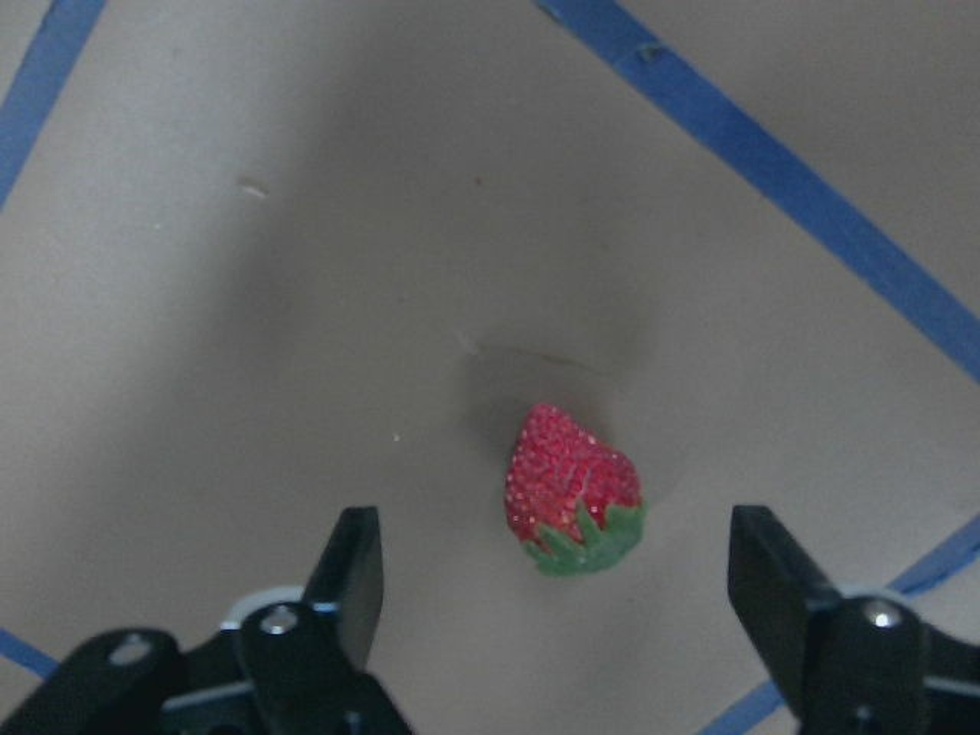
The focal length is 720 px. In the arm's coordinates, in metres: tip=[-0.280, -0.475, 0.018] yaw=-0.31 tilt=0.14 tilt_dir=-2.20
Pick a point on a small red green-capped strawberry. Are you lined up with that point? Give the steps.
Small red green-capped strawberry: at (570, 492)
Where the gripper would land: (553, 537)
Offset right in the image ≈ 0.003 m
Offset up in the image ≈ 0.009 m
Image right, in the arm's axes = (cos(yaw), sin(yaw)) = (cos(-0.31), sin(-0.31)) = (0.952, -0.305)
Image up, in the arm's axes = (-sin(yaw), cos(yaw)) = (0.305, 0.952)
Move = offset right × image right + offset up × image up = 0.003 × (0.952, -0.305) + 0.009 × (0.305, 0.952) = (0.006, 0.008) m
Goal = tip + move = (-0.280, -0.475) + (0.006, 0.008) = (-0.274, -0.467) m
Distance to move = √(0.006² + 0.008²) = 0.010 m
Lined up (within 0.02 m)? 0.010 < 0.02, so yes
